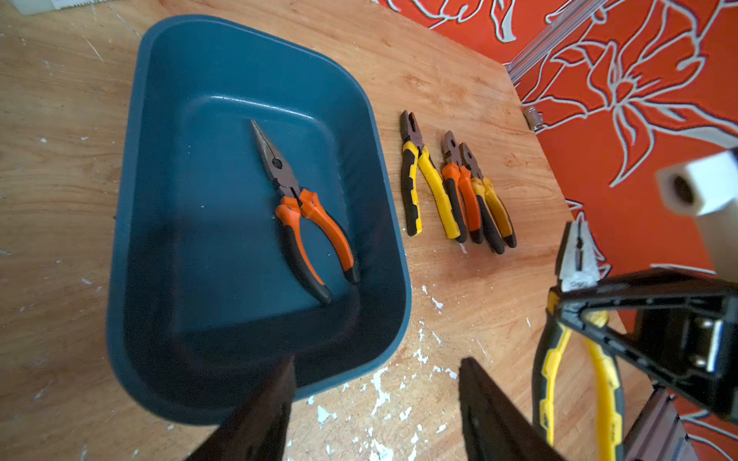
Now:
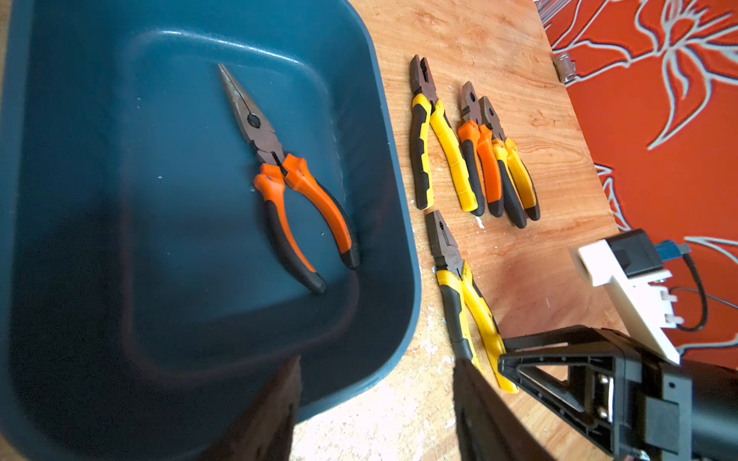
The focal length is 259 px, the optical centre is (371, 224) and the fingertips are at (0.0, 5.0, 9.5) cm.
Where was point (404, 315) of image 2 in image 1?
[398, 318]
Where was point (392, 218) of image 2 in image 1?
[387, 242]
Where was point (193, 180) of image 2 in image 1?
[228, 209]
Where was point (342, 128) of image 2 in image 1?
[346, 168]
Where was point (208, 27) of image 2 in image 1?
[243, 92]
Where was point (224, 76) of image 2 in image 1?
[255, 129]
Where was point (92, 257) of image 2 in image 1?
[155, 267]
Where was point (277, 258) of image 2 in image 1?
[293, 273]
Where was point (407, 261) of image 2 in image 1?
[400, 278]
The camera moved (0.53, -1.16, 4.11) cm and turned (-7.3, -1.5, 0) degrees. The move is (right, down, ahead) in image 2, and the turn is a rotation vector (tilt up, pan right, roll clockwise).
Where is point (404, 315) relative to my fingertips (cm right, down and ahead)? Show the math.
In image 1: (398, 318)
Lens distortion: small
Without the rotation = (398, 318) rotated by (7.3, 1.5, 0) degrees = (404, 282)
Shift in y = 282 − 315 = -33 px
Pixels from centre = 282 − 224 = 58 px
Depth = (focal length × move down − pixels from centre × move ahead) / shift = (259 × (-1.16) − 58 × 4.11) / (-33) = (-300.44 − 238.38) / (-33) = -538.82 / (-33) = 16.3 cm
Right of the camera ≈ 2.1 cm
Down from the camera ≈ 5.4 cm
From the fingertips = (right, down, depth) − fingertips = (2.1, 5.4, 16.3) − (0.0, 5.0, 9.5) = (2.1, 0.4, 6.8) cm
If I closed now, would that point be between the fingertips? no
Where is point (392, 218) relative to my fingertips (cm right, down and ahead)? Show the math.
In image 1: (387, 242)
Lens distortion: small, but non-square pixels can throw off triangulation
Depth ≈ 17.4 cm
Right of the camera = (x − centre x) × depth / focal length = (392 − 371) × 17.4 / 259 = 1.4 cm
Down from the camera = (y − centre y) × depth / focal length = (218 − 224) × 17.4 / 259 = -0.4 cm
From the fingertips = (right, down, depth) − fingertips = (1.4, -0.4, 17.4) − (0.0, 5.0, 9.5) = (1.4, -5.4, 7.9) cm
If I closed now, would that point be between the fingertips? no
